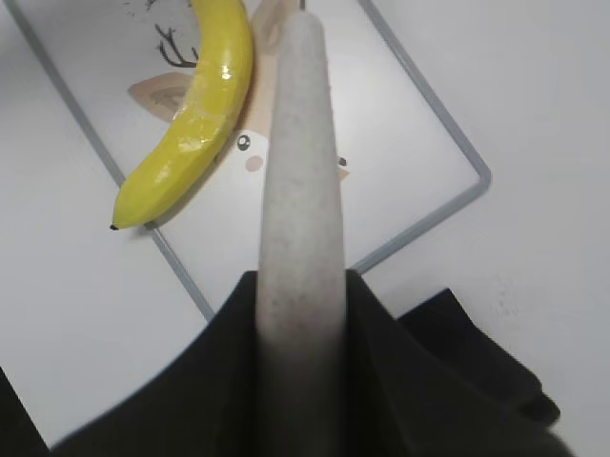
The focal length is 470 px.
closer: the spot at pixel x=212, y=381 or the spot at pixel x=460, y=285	spot at pixel x=212, y=381
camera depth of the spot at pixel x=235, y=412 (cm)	6.9
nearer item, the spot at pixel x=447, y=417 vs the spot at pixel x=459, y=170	spot at pixel x=447, y=417
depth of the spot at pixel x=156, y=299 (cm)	35.3
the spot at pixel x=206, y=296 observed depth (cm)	34.4
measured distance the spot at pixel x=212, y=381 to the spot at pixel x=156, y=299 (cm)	30.0
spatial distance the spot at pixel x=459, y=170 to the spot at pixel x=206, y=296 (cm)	20.1
